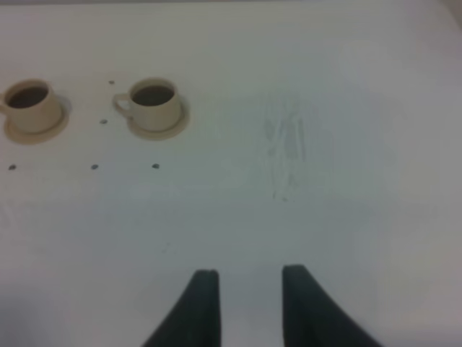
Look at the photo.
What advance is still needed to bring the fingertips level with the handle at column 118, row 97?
About 41.1cm.
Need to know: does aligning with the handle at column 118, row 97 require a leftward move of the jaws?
Yes.
